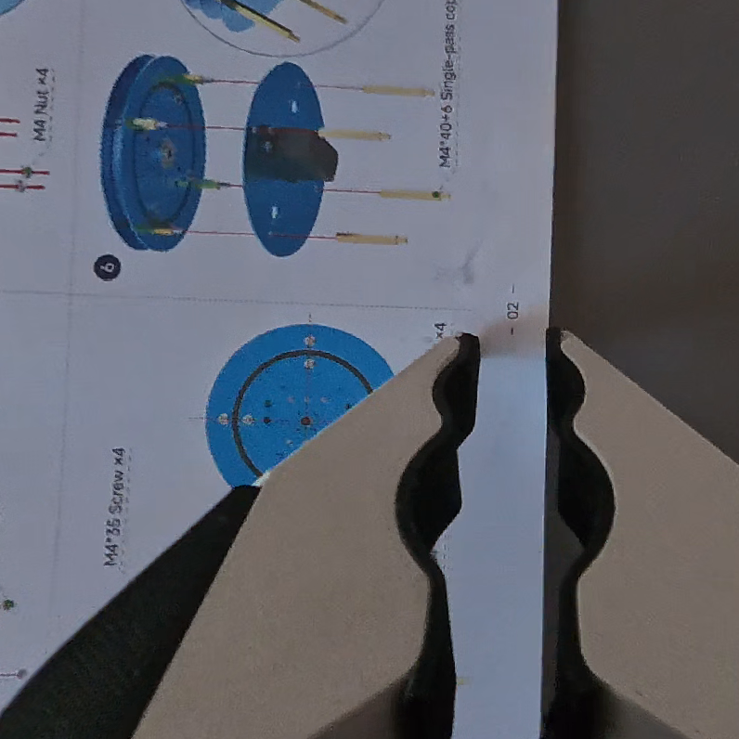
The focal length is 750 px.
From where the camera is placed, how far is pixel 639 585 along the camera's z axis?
7.5 cm

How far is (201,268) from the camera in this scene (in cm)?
16.3

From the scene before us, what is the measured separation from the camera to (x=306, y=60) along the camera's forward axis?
165mm

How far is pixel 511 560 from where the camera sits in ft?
0.50

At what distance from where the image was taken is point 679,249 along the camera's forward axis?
153mm

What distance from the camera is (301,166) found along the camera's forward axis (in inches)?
6.42

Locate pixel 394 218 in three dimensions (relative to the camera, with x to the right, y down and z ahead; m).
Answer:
(0.007, -0.031, 0.160)

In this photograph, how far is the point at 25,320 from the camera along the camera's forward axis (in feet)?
0.55

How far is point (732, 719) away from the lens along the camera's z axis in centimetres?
6.0

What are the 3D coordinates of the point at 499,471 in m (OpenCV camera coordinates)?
(0.028, 0.021, 0.153)

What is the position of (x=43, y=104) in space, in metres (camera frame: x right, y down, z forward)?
(-0.062, -0.053, 0.170)

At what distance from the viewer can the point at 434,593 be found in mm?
79
